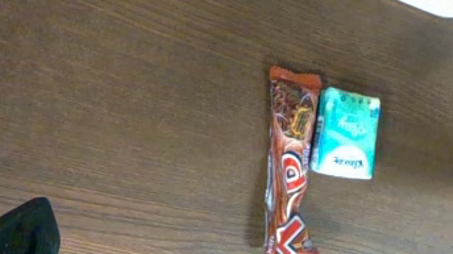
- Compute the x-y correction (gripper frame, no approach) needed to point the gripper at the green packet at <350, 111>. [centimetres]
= right: 7.1; down: 13.0
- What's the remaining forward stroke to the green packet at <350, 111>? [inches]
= 10.1
